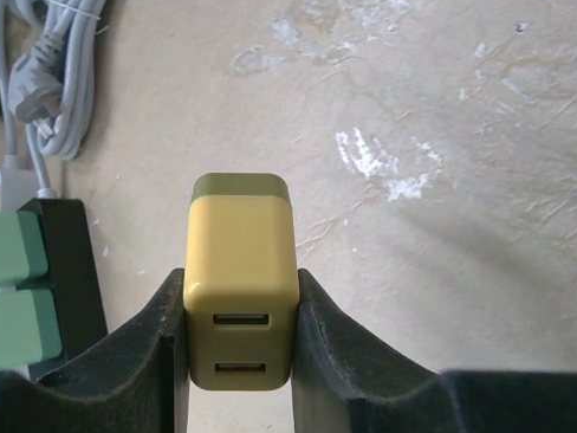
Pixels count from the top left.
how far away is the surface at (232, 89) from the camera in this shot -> 25.7 cm
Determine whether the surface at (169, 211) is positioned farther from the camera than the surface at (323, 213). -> Yep
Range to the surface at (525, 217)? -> 17.8 cm
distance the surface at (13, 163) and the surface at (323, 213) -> 26.3 cm
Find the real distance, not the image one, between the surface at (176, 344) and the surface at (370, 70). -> 15.4 cm
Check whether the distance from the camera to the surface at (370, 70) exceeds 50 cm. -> Nope
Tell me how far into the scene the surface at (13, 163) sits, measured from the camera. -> 36.5 cm
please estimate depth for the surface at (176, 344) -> 9.7 cm
